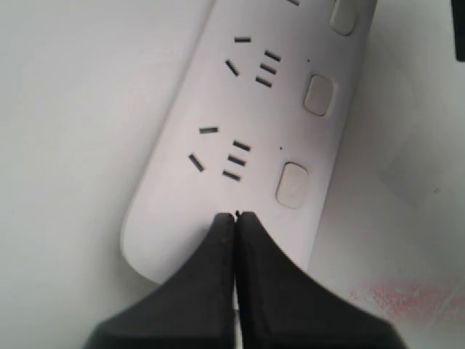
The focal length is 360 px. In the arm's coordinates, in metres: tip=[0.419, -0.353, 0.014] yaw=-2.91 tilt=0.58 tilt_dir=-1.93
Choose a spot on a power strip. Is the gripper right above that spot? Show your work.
Power strip: at (171, 196)
Spot straight below the gripper: (204, 241)
Offset right in the picture ≈ -0.019 m
Offset up in the picture ≈ 0.019 m
Picture right, in the arm's axes = (cos(yaw), sin(yaw)) = (cos(-2.91), sin(-2.91)) = (-0.973, -0.230)
Picture up, in the arm's axes = (-sin(yaw), cos(yaw)) = (0.230, -0.973)
Move = offset right * picture right + offset up * picture up = -0.019 * (-0.973, -0.230) + 0.019 * (0.230, -0.973) = (0.023, -0.014) m
Target = tip + move = (0.419, -0.353) + (0.023, -0.014) = (0.442, -0.367) m
Length of the move = sqrt(0.023^2 + (-0.014)^2) = 0.027 m
Lined up (within 0.02 m)? 0.027 >= 0.02, so no
